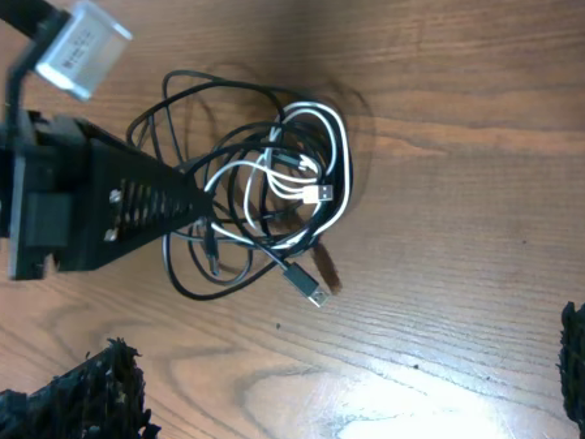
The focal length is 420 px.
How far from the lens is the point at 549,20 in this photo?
0.27 metres

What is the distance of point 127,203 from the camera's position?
0.785 ft

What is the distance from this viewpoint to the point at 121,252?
0.801 ft

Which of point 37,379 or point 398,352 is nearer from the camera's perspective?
point 398,352

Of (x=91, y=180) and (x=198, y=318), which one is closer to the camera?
(x=91, y=180)

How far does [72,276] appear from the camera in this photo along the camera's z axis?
0.54 meters

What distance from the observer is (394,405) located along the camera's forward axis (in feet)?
1.03

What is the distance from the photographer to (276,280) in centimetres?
37.9

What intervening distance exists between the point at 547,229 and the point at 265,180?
0.24 meters

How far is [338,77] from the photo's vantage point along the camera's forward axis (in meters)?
0.36

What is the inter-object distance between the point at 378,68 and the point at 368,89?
0.02 meters

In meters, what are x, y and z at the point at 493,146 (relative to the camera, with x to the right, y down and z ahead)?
(0.144, -0.052, 0.288)

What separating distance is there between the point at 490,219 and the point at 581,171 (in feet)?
0.21

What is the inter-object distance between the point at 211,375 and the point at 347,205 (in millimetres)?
210

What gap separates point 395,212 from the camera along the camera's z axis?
1.065 ft

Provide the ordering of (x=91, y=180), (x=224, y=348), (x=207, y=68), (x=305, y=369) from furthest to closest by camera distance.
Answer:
(x=207, y=68) → (x=224, y=348) → (x=305, y=369) → (x=91, y=180)

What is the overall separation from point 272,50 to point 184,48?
120 millimetres

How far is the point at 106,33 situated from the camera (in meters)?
0.21

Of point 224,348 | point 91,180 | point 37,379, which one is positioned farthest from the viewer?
point 37,379

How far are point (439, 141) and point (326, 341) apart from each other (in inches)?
7.24

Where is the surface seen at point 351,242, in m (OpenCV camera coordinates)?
(0.049, 0.019, 0.343)

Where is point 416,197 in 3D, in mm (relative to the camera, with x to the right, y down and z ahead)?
(95, -17, 316)

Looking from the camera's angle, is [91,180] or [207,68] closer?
[91,180]
